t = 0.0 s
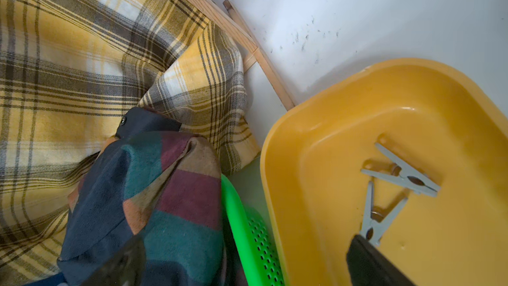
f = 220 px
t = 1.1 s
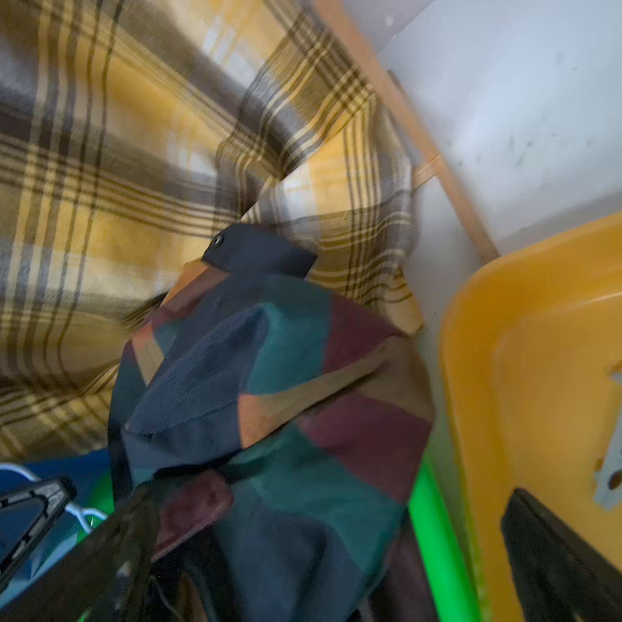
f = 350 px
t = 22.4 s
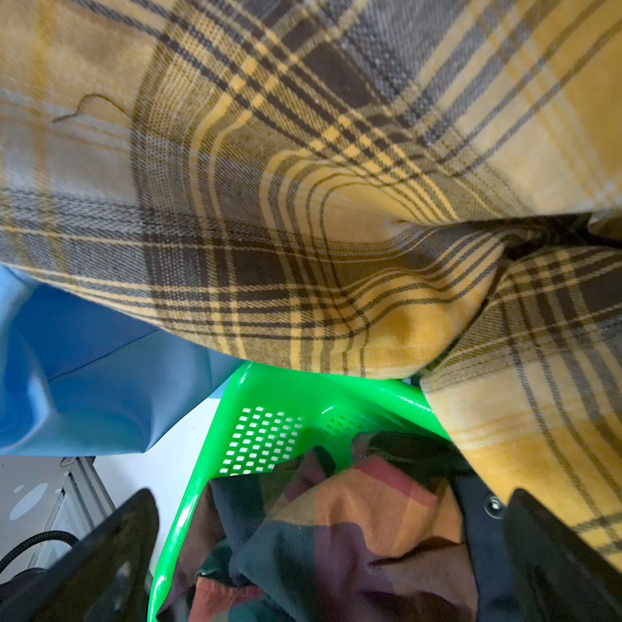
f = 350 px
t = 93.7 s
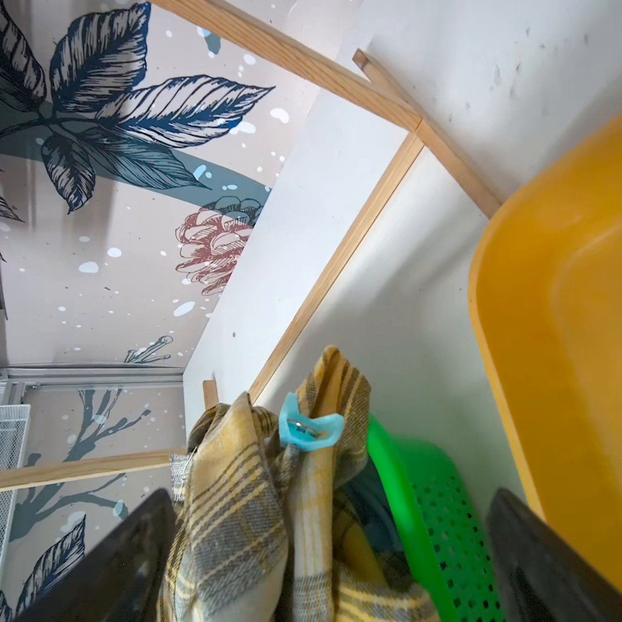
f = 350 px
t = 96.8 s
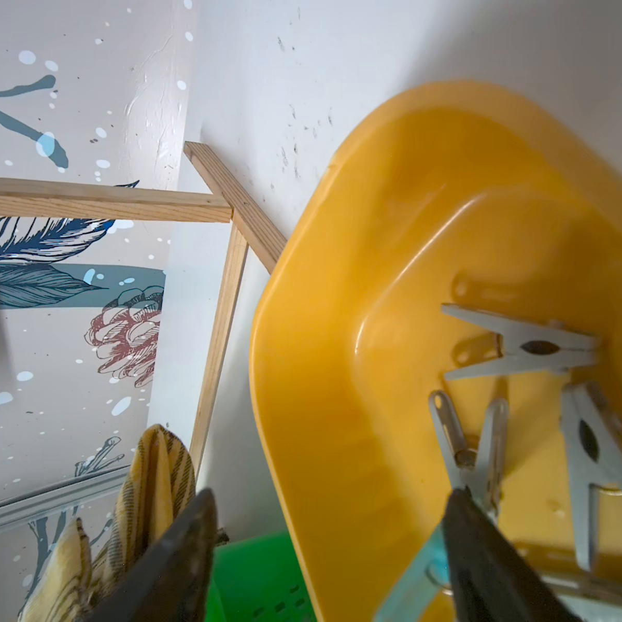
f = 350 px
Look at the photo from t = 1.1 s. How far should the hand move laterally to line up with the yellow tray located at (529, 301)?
Right by 0.127 metres.
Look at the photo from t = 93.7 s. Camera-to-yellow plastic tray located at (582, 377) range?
0.188 metres.
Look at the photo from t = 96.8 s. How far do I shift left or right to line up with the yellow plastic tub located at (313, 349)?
Left by 0.009 metres.
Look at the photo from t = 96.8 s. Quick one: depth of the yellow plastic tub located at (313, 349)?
0.189 metres.
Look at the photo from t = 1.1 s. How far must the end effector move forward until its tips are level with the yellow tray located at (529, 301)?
0.140 metres.
